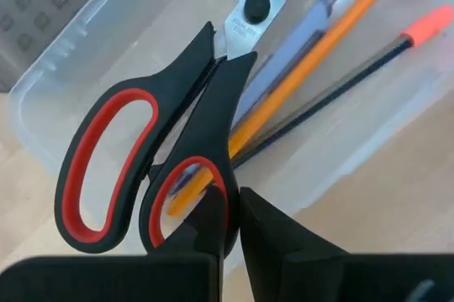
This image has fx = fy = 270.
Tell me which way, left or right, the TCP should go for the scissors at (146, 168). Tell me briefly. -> To line up with the scissors at (146, 168), the gripper must shift left.
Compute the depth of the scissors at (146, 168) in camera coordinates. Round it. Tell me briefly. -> In camera coordinates, the scissors at (146, 168) has a depth of 4 in.
